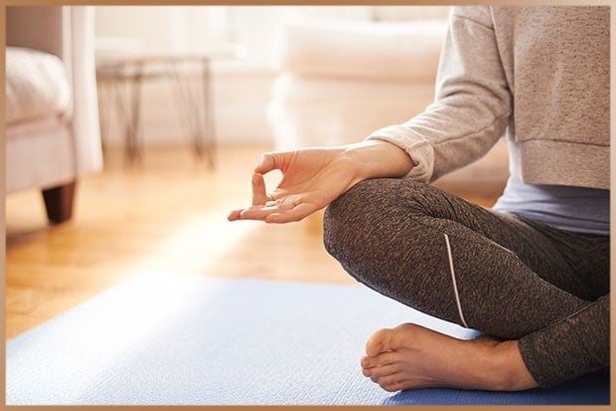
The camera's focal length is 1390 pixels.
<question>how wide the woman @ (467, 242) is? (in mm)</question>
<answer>463 mm</answer>
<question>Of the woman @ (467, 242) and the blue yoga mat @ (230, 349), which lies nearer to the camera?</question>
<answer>The woman</answer>
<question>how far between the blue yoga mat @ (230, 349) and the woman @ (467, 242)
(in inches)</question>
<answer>18 in</answer>
